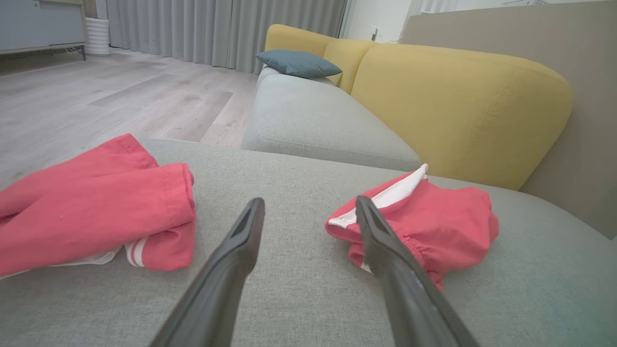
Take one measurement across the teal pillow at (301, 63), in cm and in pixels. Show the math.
Real size ≈ 64.8 cm
Endpoints: (256, 55), (341, 71)
Apparent size = sqrt((341 - 256)^2 + (71 - 55)^2) = 86 px
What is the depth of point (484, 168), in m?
0.685
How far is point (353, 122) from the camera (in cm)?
80.3
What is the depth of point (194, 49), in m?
3.182
